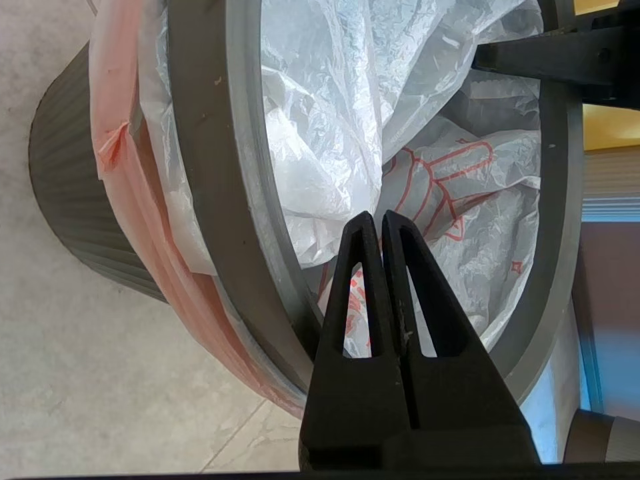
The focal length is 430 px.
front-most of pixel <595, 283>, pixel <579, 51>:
pixel <579, 51>
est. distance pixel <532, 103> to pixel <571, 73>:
2.4cm
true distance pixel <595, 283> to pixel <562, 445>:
46.4cm
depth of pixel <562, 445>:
116.2cm
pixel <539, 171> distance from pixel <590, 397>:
140.7cm
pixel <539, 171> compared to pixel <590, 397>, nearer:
pixel <539, 171>
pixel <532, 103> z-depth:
24.2cm
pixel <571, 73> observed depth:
22.6cm
